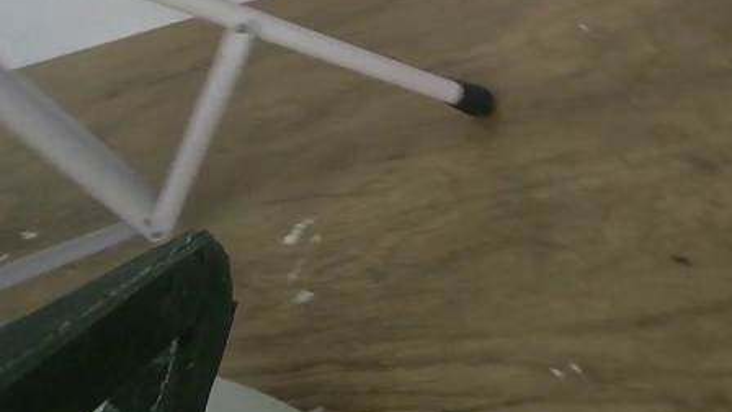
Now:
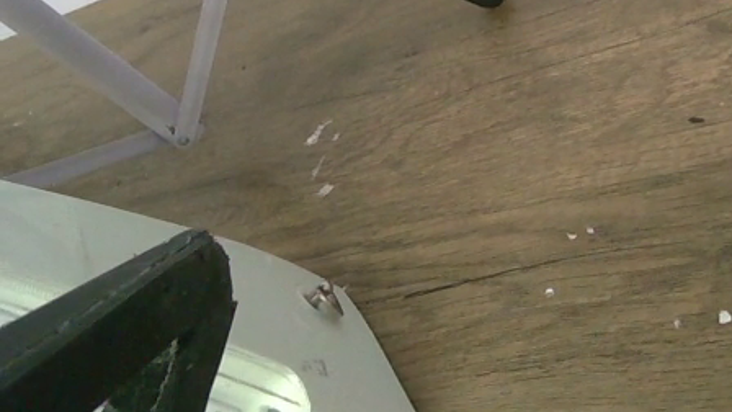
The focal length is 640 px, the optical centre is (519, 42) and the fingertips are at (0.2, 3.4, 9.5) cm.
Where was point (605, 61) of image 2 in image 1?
[592, 187]
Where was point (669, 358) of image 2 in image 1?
out of view
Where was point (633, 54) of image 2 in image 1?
[620, 183]
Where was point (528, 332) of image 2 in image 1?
out of view
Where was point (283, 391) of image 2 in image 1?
out of view
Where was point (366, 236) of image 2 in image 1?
[344, 353]
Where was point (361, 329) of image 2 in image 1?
out of view
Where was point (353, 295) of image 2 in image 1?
out of view
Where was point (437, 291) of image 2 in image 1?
out of view
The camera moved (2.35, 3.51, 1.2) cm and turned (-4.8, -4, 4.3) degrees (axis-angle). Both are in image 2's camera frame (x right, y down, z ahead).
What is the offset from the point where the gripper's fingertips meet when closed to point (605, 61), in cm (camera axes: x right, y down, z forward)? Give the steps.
Same point in image 1: (592, 187)
Lens distortion: small
Without the rotation = (592, 187) rotated by (4.8, 4, -4.3) degrees = (645, 125)
Parallax in y = 125 − 61 = 64 px
Pixels from centre = 125 − 42 = 83 px
Depth = (focal length × move down − pixels from centre × move ahead) ÷ parallax = (640 × 3.51 − 83 × 1.2) ÷ 64 = (2246.4 − 99.6) ÷ 64 = 2146.8 ÷ 64 = 33.5 cm
Right of the camera = (x − centre x) × depth ÷ focal length = (605 − 519) × 33.5 ÷ 640 = 4.5 cm
Down from the camera = (y − centre y) × depth ÷ focal length = (61 − 42) × 33.5 ÷ 640 = 1.0 cm
From the fingertips = (right, down, depth) − fingertips = (4.5, 1.0, 33.5) − (0.2, 3.4, 9.5) = (4.3, -2.4, 24.0) cm
Would the fingertips close on that exact spot? no
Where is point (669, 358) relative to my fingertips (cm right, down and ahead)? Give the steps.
Same point in image 1: out of view, so can't triangulate
Depth by eye ≈ 22.7 cm
Right of the camera = (x − centre x) × depth ÷ focal length = (669 − 519) × 22.7 ÷ 640 = 5.3 cm
Down from the camera = (y − centre y) × depth ÷ focal length = (358 − 42) × 22.7 ÷ 640 = 11.2 cm
From the fingertips = (right, down, depth) − fingertips = (5.3, 11.2, 22.7) − (0.2, 3.4, 9.5) = (5.1, 7.8, 13.2) cm
Would the fingertips close on that exact spot? no
